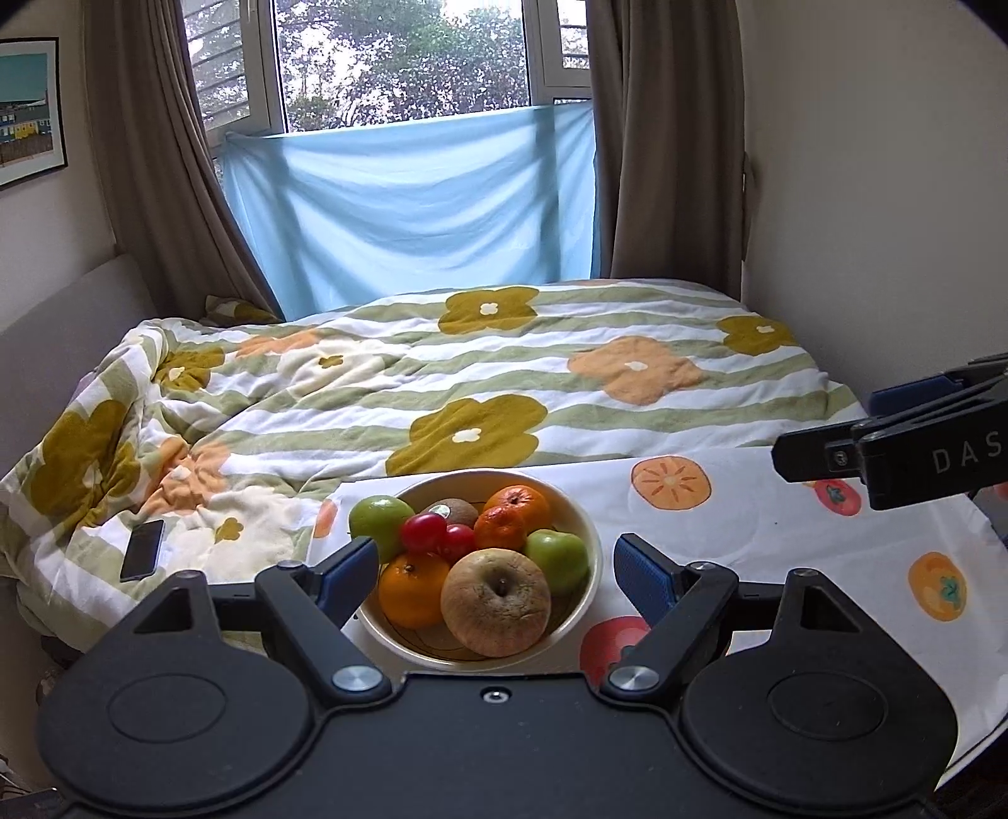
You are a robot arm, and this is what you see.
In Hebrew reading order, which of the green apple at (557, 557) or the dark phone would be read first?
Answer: the green apple
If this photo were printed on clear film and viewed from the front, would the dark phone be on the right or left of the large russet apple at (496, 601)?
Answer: left
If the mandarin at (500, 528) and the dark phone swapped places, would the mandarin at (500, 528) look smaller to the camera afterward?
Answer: yes
